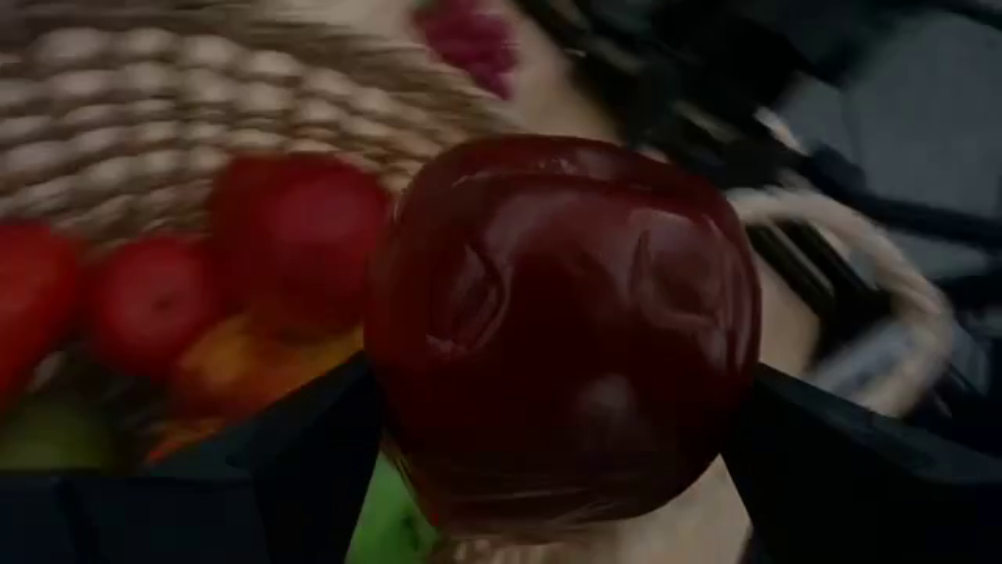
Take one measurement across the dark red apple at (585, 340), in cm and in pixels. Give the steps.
Real size: about 6.7 cm
Opposite edges: (368, 327), (756, 351)
Size in pixels = sqrt((756 - 368)^2 + (351 - 327)^2) = 389 px
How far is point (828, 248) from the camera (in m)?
0.604
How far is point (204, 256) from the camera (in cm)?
23.9
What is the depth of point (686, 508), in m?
0.459
